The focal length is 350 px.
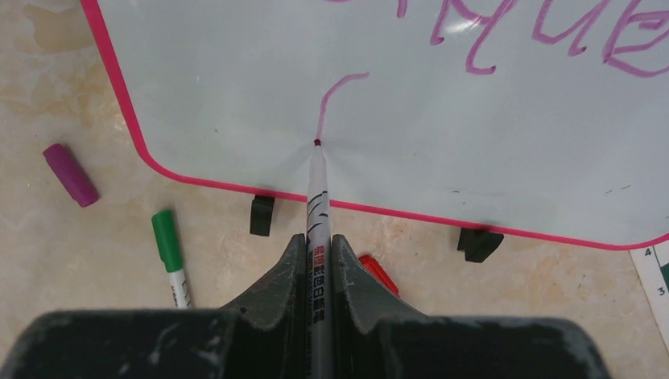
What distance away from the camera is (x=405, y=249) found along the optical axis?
0.259 m

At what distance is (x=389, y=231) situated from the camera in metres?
0.256

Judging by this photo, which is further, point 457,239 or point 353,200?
point 457,239

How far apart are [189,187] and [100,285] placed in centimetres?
9.2

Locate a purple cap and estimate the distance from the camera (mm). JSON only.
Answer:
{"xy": [72, 175], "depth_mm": 219}

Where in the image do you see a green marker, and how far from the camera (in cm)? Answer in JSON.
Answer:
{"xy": [170, 248], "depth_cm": 23.1}

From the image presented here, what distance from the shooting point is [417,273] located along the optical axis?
261 mm

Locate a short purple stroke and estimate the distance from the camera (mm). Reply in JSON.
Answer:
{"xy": [324, 100], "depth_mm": 155}

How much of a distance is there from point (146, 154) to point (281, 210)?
9.3 cm

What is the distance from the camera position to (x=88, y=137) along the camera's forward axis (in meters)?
0.226

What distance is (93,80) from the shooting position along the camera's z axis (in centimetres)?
22.2

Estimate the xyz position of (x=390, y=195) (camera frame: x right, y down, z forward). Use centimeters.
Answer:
(3.4, 0.4, 20.9)

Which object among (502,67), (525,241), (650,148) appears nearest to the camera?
(502,67)

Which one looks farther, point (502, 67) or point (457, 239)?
point (457, 239)

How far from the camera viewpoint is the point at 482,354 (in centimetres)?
3.2

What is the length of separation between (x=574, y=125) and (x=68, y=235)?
0.999 ft

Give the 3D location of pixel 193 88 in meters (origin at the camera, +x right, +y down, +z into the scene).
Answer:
(-0.062, -0.044, 0.152)

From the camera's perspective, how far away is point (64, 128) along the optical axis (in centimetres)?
22.3

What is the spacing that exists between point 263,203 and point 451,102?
12.2cm

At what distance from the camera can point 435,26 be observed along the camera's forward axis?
125 millimetres
